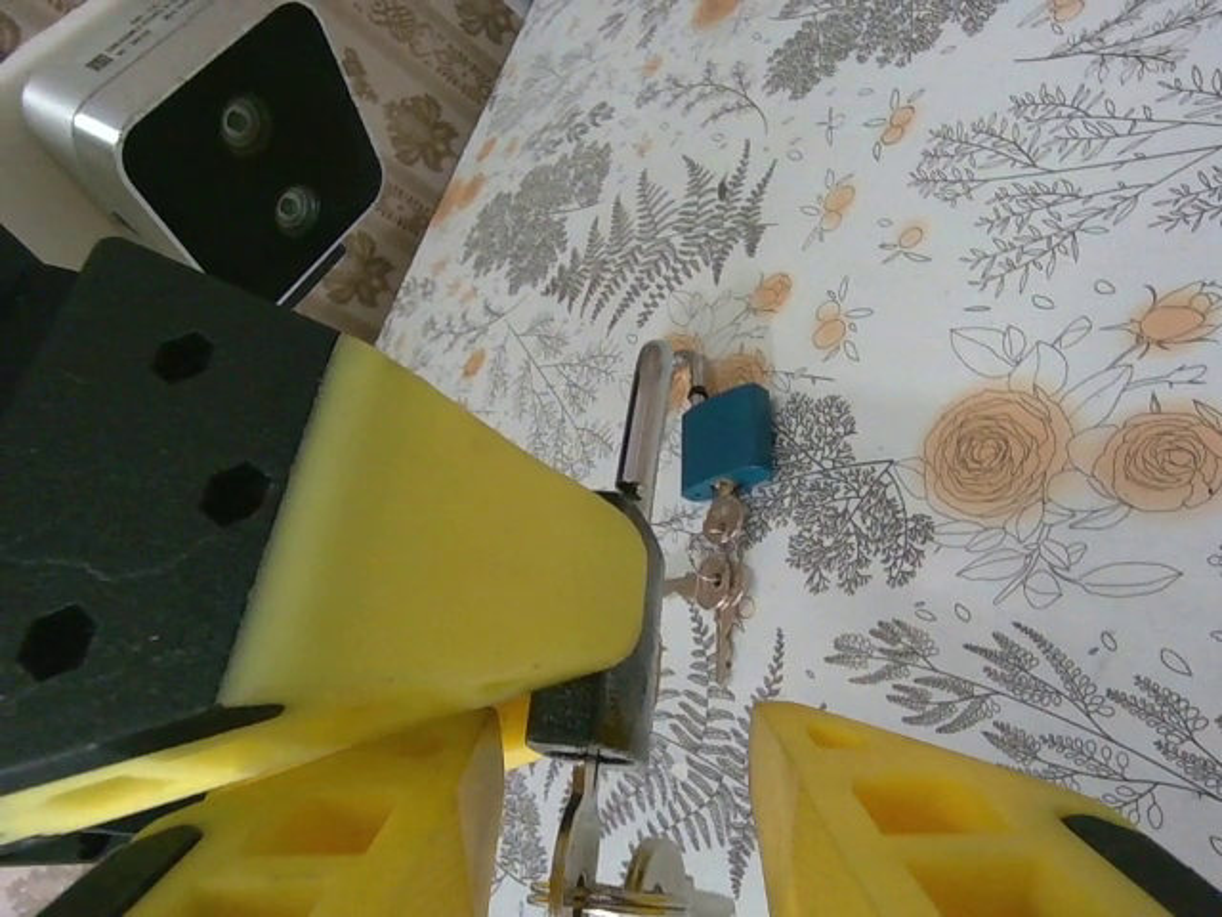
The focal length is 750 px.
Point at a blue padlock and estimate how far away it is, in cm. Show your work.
Pixel: (728, 428)
Edge pixels: (727, 390), (727, 484)
Span in the image = 484 - 390 = 94 px
Real span ≈ 3.6 cm
Distance from the camera = focal length × real span / span in the image = 750 × 3.6 / 94 = 28.7 cm
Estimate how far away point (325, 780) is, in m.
0.07
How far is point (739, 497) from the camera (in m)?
0.27
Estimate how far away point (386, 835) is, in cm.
6.3
